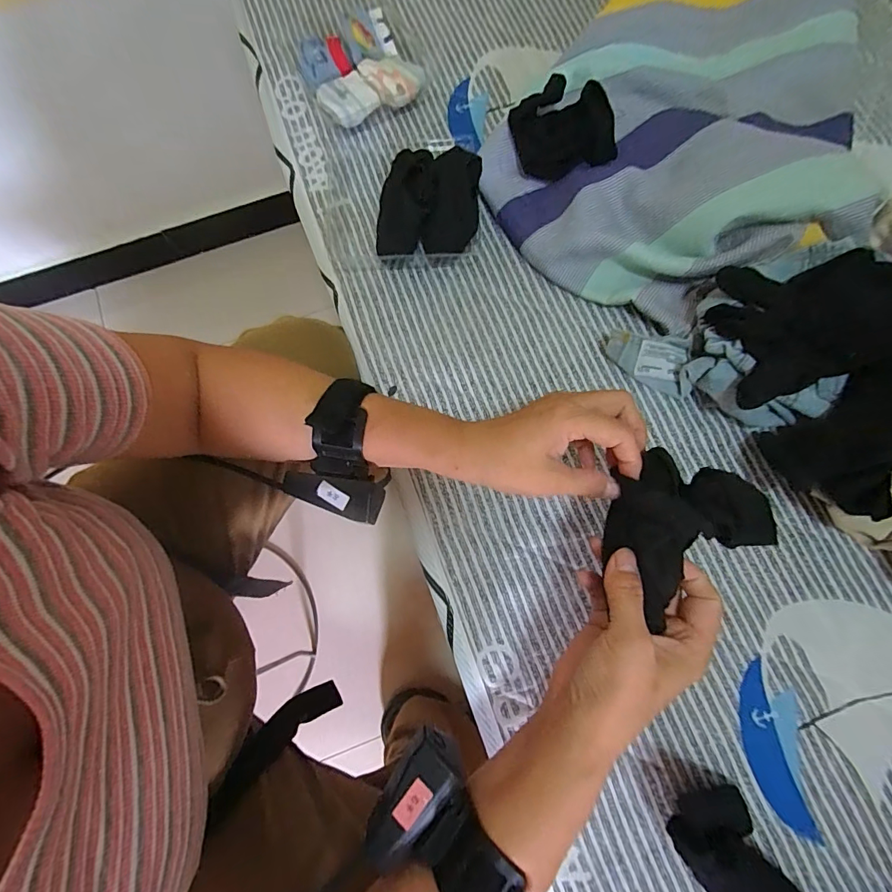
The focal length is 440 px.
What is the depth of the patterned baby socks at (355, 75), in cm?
46.2
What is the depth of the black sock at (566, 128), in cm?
41.0
